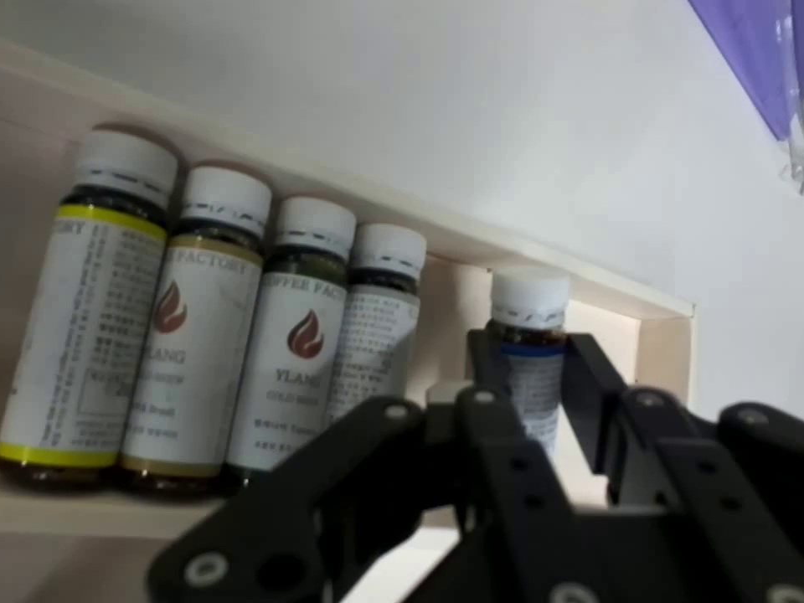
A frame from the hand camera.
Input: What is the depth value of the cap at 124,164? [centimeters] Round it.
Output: The cap at 124,164 sits about 14 centimeters away.
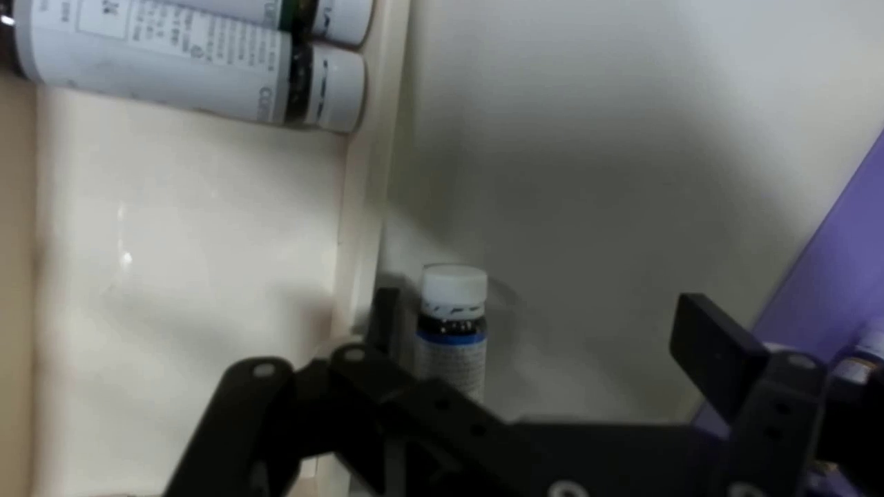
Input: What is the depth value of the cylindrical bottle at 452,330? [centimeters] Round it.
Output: The cylindrical bottle at 452,330 sits about 16 centimeters away.
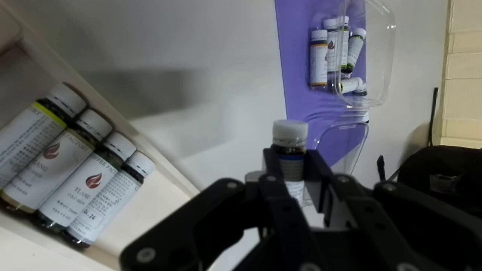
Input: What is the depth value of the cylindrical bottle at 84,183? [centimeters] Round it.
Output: The cylindrical bottle at 84,183 sits about 20 centimeters away.
